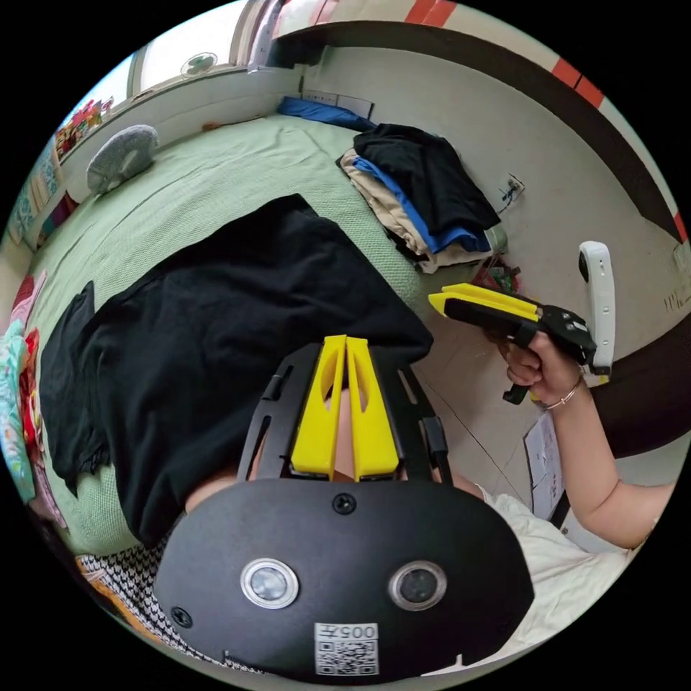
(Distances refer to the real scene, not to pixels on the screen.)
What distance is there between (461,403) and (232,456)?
1.089 meters

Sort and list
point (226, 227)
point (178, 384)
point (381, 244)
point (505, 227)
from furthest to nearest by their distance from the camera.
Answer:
point (505, 227) > point (381, 244) > point (226, 227) > point (178, 384)

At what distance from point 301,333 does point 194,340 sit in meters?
0.175

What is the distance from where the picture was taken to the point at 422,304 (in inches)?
17.14

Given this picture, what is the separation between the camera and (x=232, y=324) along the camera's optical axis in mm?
280

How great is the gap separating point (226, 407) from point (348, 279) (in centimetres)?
28.4

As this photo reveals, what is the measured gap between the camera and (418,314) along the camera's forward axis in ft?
1.429

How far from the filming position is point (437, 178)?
0.297 m

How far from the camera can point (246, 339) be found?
0.913 ft

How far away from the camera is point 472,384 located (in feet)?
3.413

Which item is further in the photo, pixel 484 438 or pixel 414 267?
pixel 484 438

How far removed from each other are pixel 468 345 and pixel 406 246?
0.955m

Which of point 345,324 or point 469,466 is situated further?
point 469,466

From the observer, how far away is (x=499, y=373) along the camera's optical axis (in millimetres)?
1106

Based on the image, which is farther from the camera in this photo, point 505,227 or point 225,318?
point 505,227

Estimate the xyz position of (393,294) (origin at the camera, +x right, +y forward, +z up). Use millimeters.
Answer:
(78, 351, 100)

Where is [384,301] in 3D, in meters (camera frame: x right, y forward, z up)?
(0.061, 0.344, 0.086)

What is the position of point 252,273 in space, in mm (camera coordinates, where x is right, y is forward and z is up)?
(-169, 310, 133)

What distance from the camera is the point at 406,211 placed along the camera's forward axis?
329 millimetres

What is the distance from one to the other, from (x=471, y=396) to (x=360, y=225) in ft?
3.459

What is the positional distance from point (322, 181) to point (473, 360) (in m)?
1.177

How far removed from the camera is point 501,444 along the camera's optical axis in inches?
37.91

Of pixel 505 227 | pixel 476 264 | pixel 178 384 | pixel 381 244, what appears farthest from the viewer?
pixel 505 227
